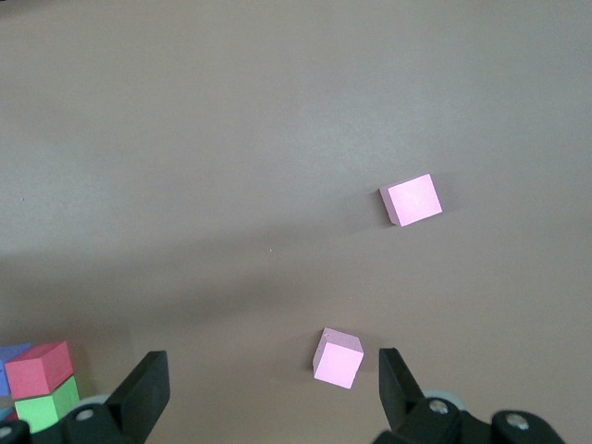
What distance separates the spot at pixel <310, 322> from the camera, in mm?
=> 596 millimetres
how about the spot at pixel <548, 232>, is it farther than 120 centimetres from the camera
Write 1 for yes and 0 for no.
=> 0
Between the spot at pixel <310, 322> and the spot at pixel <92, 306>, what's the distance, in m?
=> 0.369 metres
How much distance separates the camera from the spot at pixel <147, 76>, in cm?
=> 56.0 centimetres
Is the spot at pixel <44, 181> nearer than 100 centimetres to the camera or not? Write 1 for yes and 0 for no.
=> 1
